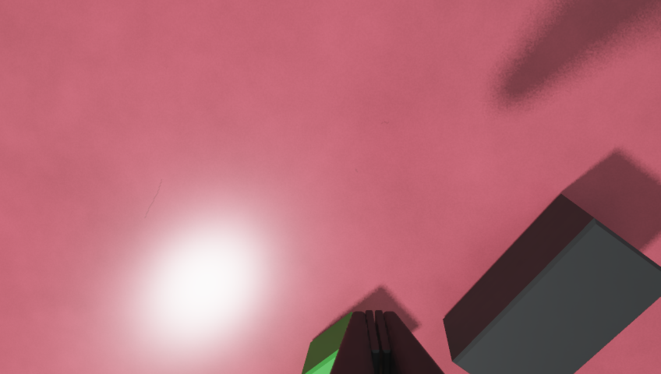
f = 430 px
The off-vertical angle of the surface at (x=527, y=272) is 0 deg.
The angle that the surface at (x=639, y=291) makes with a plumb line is 90 deg.
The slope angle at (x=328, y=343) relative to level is 90 deg.
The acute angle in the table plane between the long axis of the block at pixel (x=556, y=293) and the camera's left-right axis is 55 deg.
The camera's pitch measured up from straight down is 17 deg.
